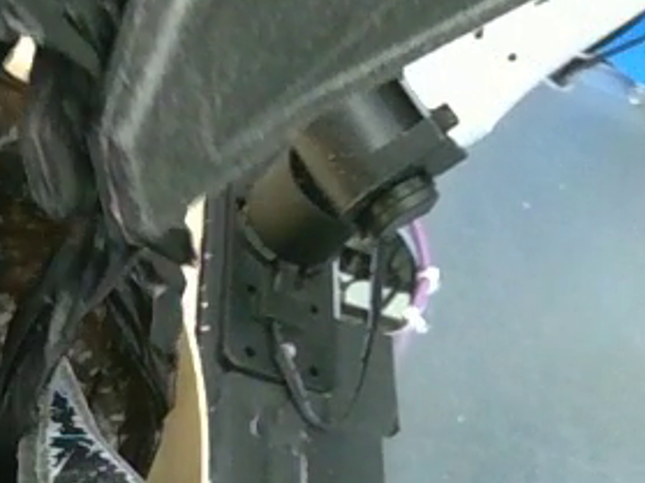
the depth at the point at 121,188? I'd say 3.8 inches.
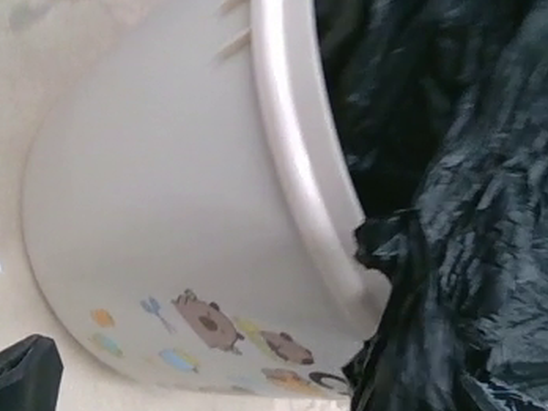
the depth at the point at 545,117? I'd say 5.9 inches.
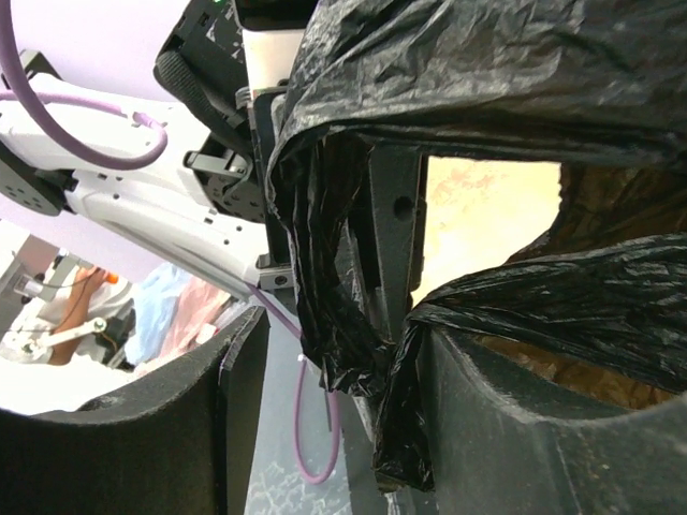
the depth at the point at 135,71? I'd say 25.0 inches.
